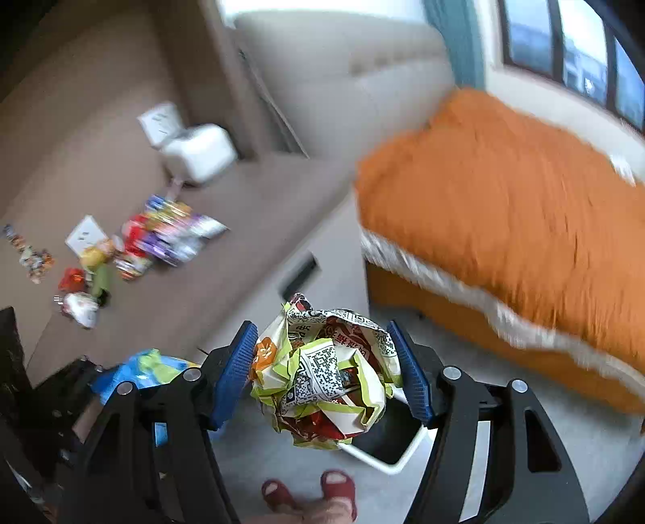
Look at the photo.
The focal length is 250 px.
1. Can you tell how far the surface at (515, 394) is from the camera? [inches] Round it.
Close to 2 in.
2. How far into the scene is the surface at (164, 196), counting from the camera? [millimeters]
It's 453 mm away.
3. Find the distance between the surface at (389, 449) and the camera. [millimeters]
About 494 mm from the camera.
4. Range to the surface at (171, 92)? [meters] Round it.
I'd estimate 0.38 m.
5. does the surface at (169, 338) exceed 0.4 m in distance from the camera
no
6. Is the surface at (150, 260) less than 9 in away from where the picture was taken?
no
